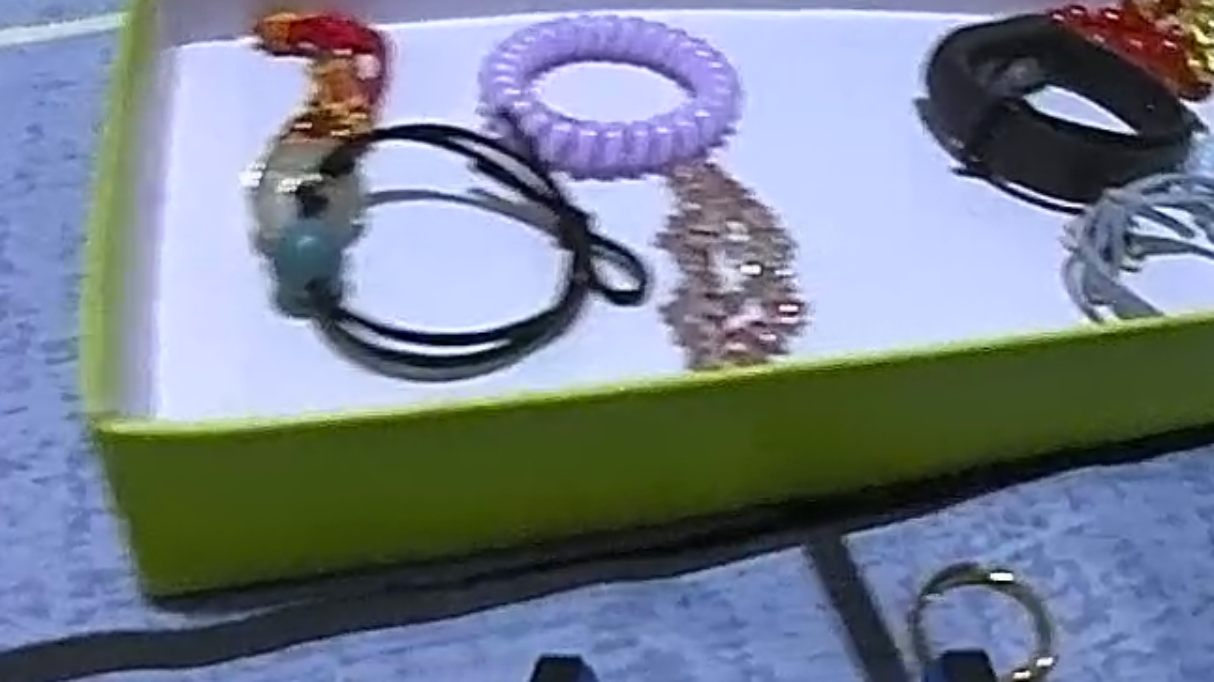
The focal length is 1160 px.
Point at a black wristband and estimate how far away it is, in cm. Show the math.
Pixel: (983, 77)
Opposite edges: (930, 52), (1159, 171)
Span in pixels = √((1159 - 930)² + (171 - 52)²) = 258 px
Real span ≈ 5.5 cm
Depth = focal length × real span / span in pixels = 1160 × 5.5 / 258 = 24.7 cm
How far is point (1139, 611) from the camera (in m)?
0.168
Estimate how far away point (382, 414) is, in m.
0.127
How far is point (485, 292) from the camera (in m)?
0.188
